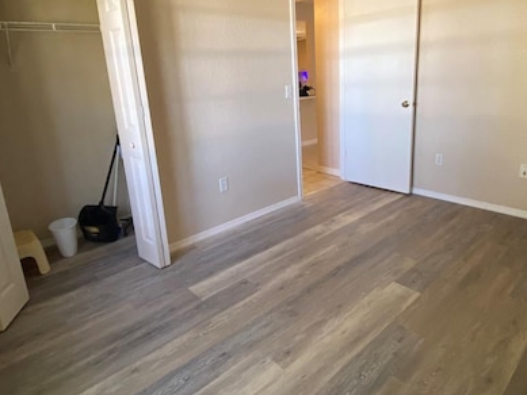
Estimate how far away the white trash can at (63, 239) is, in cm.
267.2
